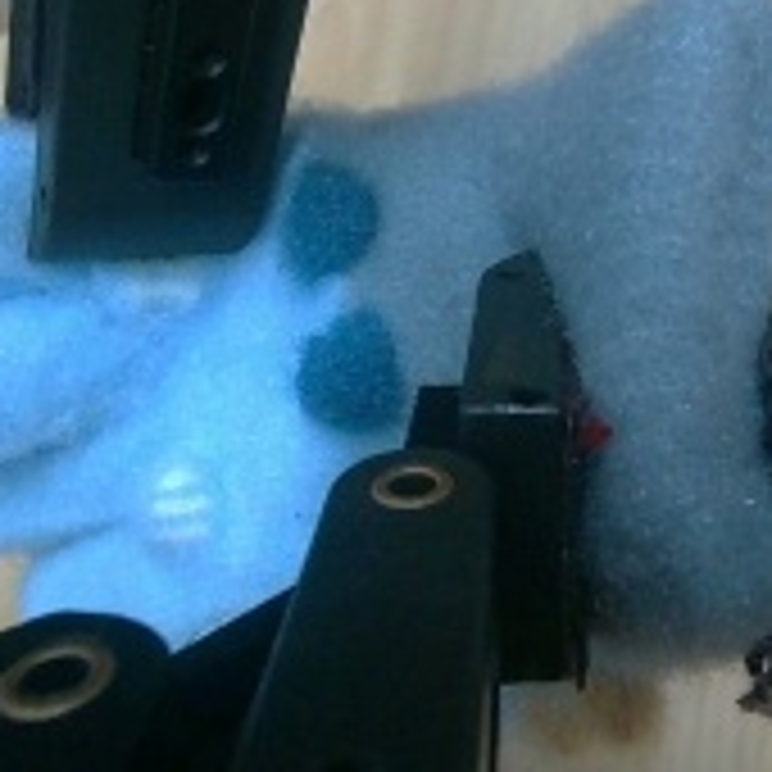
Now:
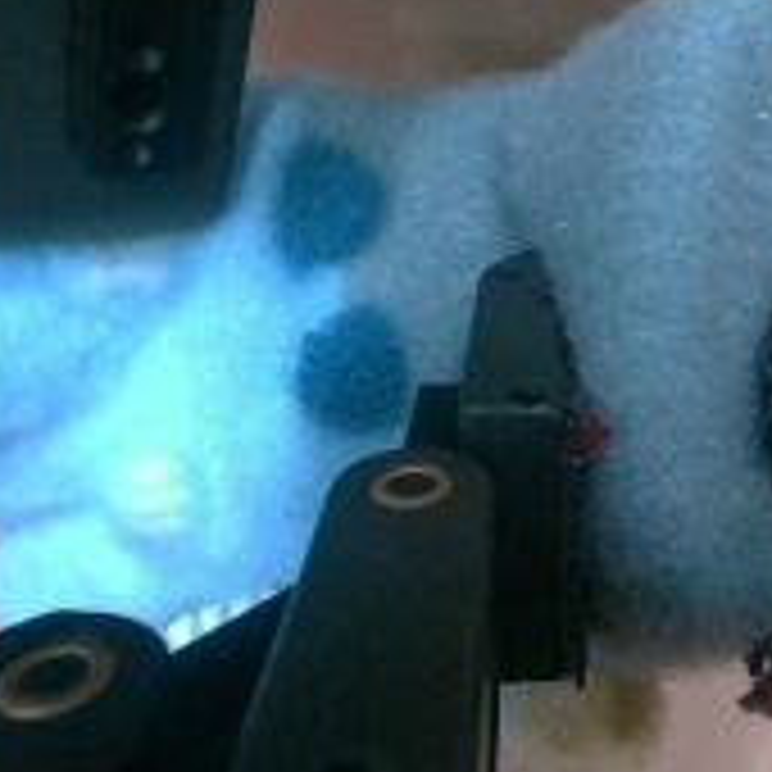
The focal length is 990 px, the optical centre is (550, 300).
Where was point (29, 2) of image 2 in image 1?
moved
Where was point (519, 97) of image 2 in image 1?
moved
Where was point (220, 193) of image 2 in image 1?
moved
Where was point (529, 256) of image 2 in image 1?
moved
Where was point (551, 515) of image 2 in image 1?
on the gripper
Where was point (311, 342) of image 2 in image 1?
moved
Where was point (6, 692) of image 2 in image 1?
on the gripper
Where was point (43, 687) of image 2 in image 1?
on the gripper
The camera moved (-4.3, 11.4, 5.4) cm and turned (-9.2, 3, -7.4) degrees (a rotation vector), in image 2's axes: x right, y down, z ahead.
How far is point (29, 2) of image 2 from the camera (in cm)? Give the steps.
Same point in image 1: it moved, so can't triangulate
Estimated depth ~ 8.4 cm
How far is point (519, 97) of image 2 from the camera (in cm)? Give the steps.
Same point in image 1: it moved, so can't triangulate
Estimated depth ~ 10.2 cm
